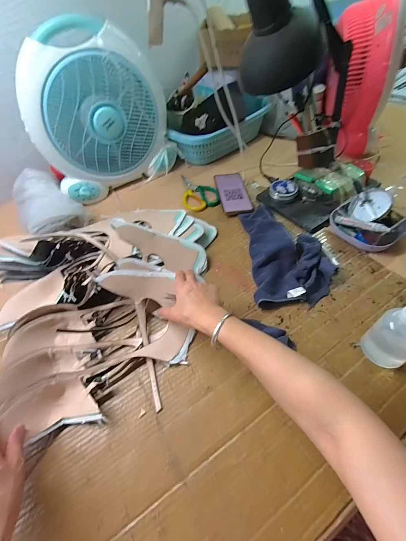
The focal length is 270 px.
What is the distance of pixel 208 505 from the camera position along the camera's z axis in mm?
348

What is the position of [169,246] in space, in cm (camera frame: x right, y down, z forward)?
(-7.1, -5.0, 56.6)

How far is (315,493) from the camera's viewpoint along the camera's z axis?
1.128 ft

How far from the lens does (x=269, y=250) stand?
55.4 centimetres

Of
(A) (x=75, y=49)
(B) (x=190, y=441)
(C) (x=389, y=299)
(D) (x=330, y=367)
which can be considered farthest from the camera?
(A) (x=75, y=49)

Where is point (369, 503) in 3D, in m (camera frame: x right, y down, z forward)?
(0.132, 0.186, 0.213)

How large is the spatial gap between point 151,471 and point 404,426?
36.0 cm

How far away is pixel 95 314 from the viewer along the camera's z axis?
50.2cm

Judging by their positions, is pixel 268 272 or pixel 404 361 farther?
pixel 268 272

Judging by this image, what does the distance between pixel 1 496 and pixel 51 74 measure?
0.729 meters

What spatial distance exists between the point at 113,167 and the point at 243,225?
15.93 inches

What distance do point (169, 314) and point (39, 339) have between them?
250 mm

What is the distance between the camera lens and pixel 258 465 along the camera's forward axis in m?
0.372

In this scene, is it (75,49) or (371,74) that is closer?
(75,49)

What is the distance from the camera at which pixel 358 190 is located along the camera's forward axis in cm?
61.0

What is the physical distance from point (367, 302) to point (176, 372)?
0.376 meters

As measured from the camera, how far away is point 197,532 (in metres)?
0.333

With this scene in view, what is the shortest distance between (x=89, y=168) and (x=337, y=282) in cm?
67.2

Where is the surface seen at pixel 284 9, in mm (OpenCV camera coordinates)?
(130, -416, 426)

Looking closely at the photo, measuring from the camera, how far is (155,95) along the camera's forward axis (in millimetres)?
706

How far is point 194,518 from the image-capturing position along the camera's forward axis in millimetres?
342

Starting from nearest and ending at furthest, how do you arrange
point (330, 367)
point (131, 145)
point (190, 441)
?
point (190, 441)
point (330, 367)
point (131, 145)

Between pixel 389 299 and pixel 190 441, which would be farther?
pixel 389 299
